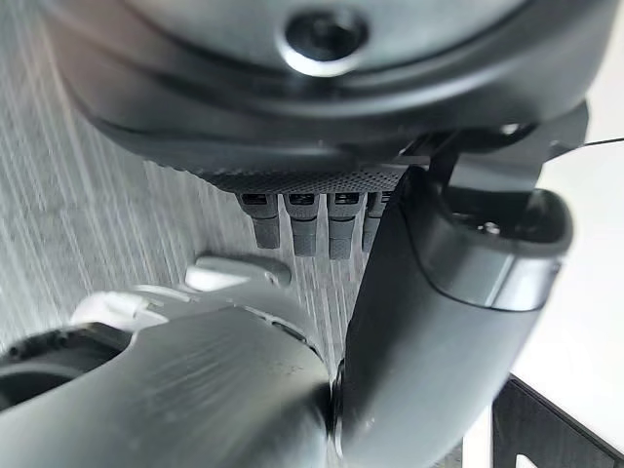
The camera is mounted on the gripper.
1. how far away is the spot at (58, 145) from the spot at (328, 165)
Report lengths in inches. No need to be exact.
25
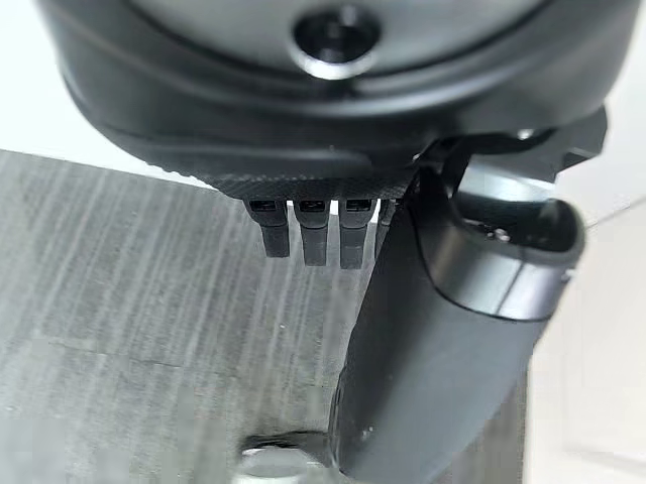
2. how far away is the spot at (583, 332) from the spot at (207, 374)
Report lengths in inches. No need to be exact.
27
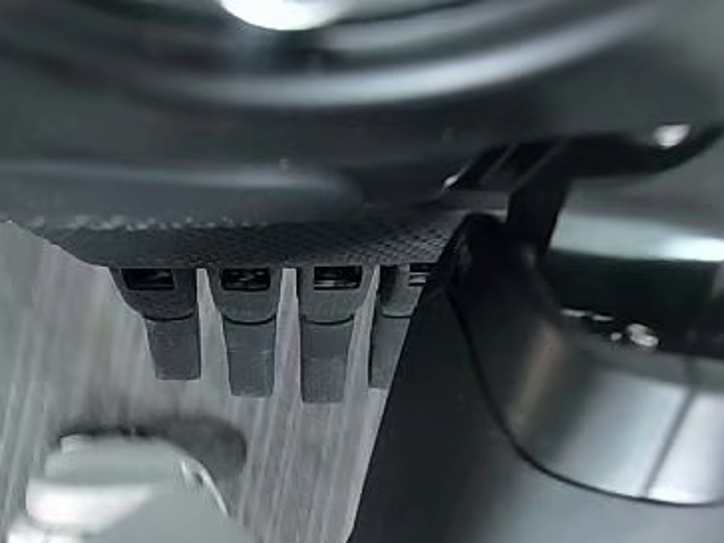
3. how far away is the spot at (110, 335) from the spot at (368, 520)
Report lengths in inches. No need to be exact.
22
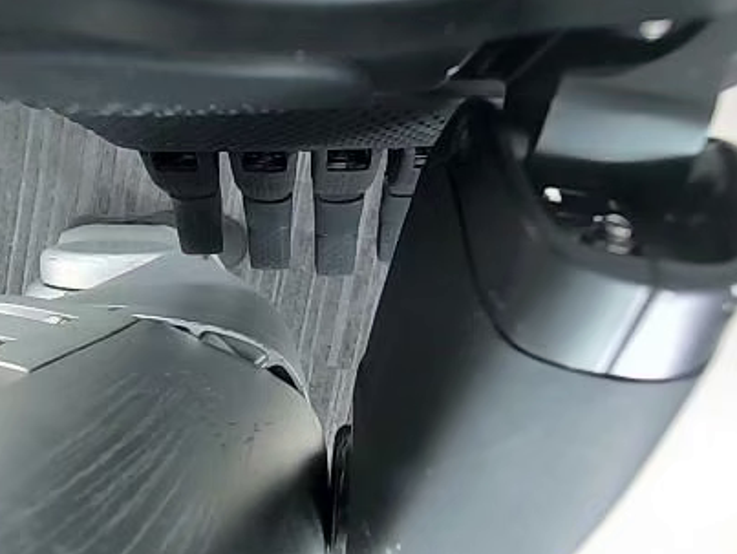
4. how far away is the spot at (309, 138) from the spot at (266, 456)
Report lengths in inches. No need to be exact.
2
